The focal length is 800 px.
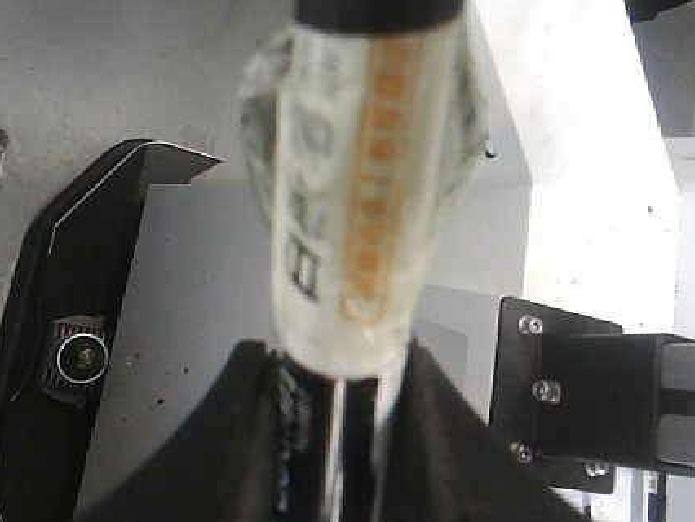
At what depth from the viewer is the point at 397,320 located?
9.5 cm

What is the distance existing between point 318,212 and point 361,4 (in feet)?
0.078

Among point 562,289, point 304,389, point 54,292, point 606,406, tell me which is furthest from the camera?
point 54,292

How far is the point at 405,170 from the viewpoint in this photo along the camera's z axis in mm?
83

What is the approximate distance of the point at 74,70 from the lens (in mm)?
1001

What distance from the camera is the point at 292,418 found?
0.348 feet

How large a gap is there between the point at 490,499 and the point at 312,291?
0.030 metres

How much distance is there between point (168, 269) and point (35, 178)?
29.6 centimetres

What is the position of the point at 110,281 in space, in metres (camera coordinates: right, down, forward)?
(-0.257, 0.022, 0.868)

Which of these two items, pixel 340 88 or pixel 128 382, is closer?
pixel 340 88

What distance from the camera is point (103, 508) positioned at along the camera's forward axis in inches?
2.97

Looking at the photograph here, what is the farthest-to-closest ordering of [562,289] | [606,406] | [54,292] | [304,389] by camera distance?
[54,292]
[562,289]
[606,406]
[304,389]

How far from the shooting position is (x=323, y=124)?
0.269ft

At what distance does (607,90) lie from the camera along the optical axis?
465 millimetres

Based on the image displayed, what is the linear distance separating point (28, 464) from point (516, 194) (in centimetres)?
61.5

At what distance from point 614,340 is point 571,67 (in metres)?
0.200

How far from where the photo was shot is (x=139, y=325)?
793 mm

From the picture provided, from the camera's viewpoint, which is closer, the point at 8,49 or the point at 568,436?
the point at 568,436

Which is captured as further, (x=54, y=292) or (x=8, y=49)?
(x=8, y=49)

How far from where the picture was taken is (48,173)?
97.2cm

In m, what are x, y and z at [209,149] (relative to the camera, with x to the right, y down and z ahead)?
(-0.189, -0.153, 1.084)

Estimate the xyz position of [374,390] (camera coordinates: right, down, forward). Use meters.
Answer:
(0.003, 0.016, 0.100)

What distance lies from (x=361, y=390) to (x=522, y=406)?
241 mm
